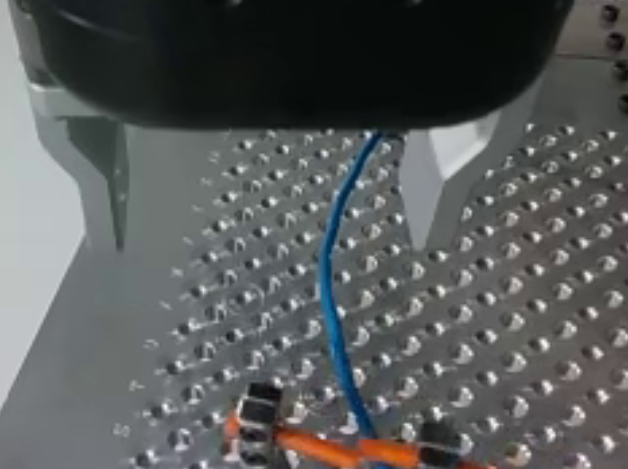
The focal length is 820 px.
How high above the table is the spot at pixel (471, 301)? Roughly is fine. 0 mm
